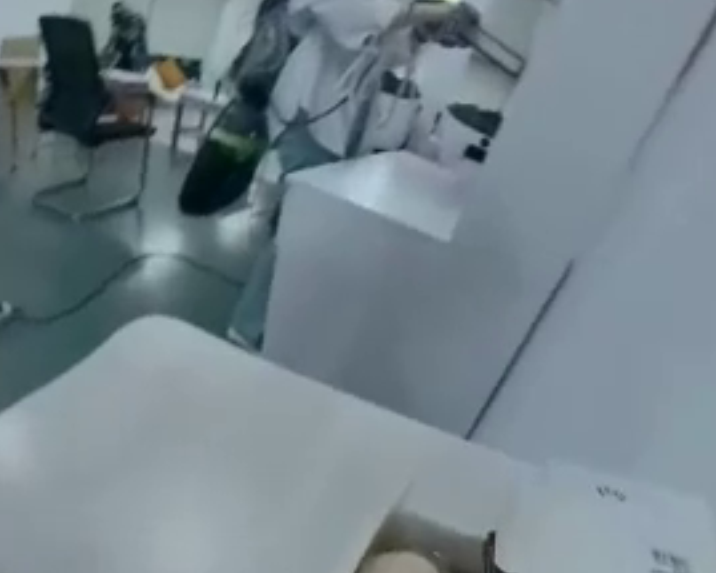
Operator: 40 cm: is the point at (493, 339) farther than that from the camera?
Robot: Yes.
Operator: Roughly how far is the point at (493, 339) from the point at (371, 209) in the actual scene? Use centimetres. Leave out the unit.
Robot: 37.4
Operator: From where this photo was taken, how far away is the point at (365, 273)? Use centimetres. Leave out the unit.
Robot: 89.7
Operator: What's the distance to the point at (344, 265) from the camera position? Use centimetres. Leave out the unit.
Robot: 91.0
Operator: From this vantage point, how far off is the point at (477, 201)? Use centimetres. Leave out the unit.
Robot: 76.4
